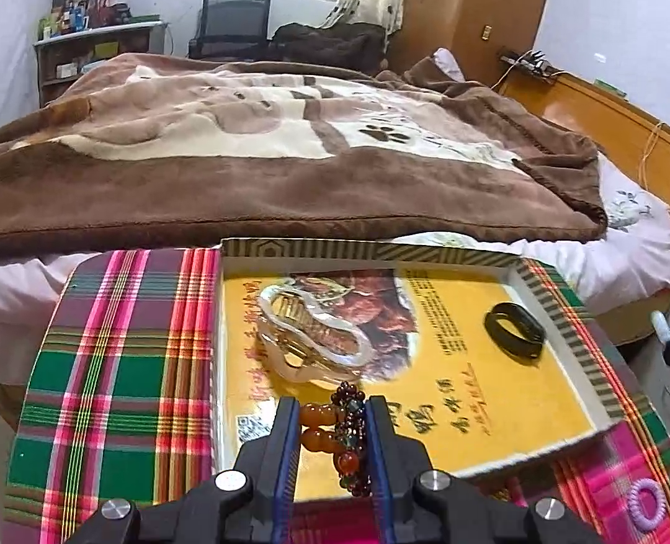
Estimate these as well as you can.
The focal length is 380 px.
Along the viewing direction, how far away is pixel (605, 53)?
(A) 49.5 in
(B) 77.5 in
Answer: (A) 49.5 in
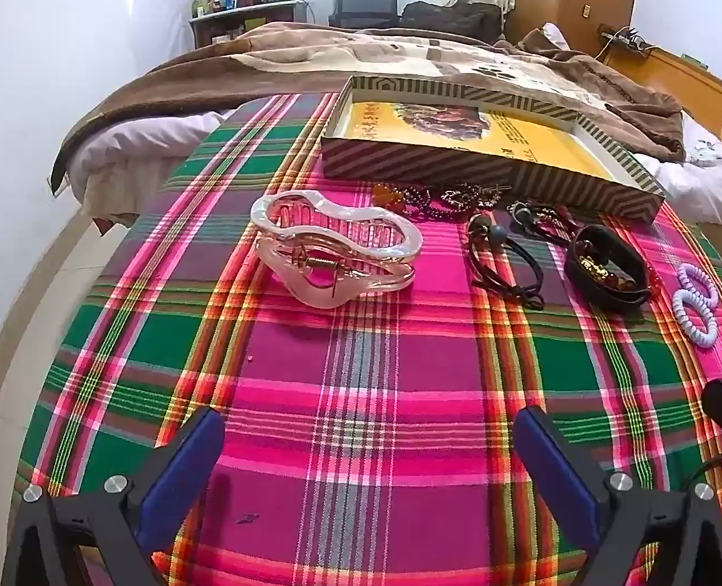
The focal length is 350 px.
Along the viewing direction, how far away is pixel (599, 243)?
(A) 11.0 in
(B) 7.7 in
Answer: (B) 7.7 in
